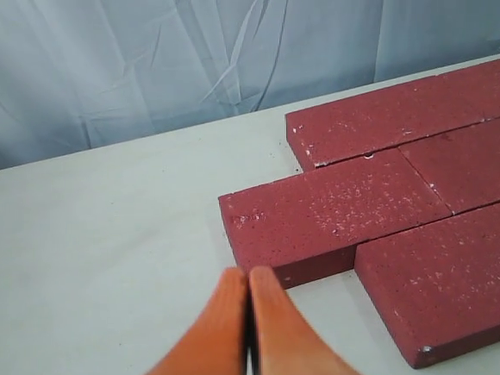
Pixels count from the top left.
With respect to the fingers, the brick located at [440, 280] is located on the right.
